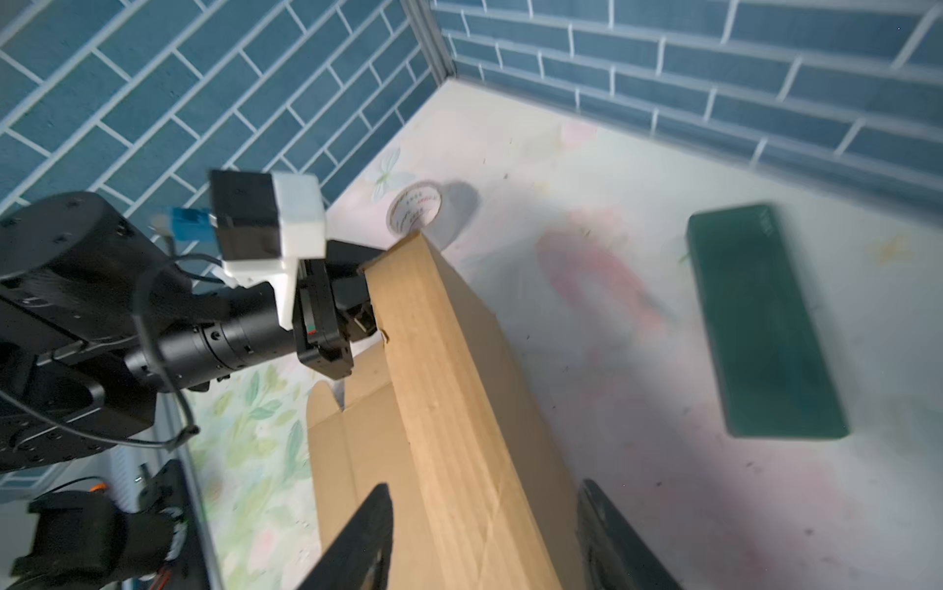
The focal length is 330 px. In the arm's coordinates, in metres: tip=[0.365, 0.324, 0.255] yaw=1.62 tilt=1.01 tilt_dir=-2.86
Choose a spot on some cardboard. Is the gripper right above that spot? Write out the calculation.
Cardboard: pixel (440, 428)
Spot straight below the gripper: (527, 501)
Gap right in the picture ≈ -0.043 m
Gap up in the picture ≈ 0.031 m
Picture right, in the arm's axes = (cos(yaw), sin(yaw)) = (cos(1.62), sin(1.62)) = (-0.049, 0.999)
Picture up, in the arm's axes = (-sin(yaw), cos(yaw)) = (-0.999, -0.049)
Move = gap right · picture right + gap up · picture up = -0.043 · (-0.049, 0.999) + 0.031 · (-0.999, -0.049) = (-0.029, -0.044) m
New position = tip + move = (0.365, 0.324) + (-0.029, -0.044) = (0.336, 0.280) m
Length of the move = √((-0.029)² + (-0.044)²) = 0.053 m
Lined up (within 0.02 m)? 0.053 ≥ 0.02, so no
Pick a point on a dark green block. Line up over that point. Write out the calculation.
Dark green block: pixel (774, 379)
Spot straight below the gripper: (527, 501)
Gap right in the picture ≈ 0.170 m
Gap up in the picture ≈ 0.077 m
Picture right, in the arm's axes = (cos(yaw), sin(yaw)) = (cos(1.62), sin(1.62)) = (-0.049, 0.999)
Picture up, in the arm's axes = (-sin(yaw), cos(yaw)) = (-0.999, -0.049)
Move = gap right · picture right + gap up · picture up = 0.170 · (-0.049, 0.999) + 0.077 · (-0.999, -0.049) = (-0.085, 0.166) m
New position = tip + move = (0.365, 0.324) + (-0.085, 0.166) = (0.280, 0.490) m
Length of the move = √((-0.085)² + 0.166²) = 0.186 m
Lined up to begin with (within 0.02 m)? 0.186 ≥ 0.02, so no
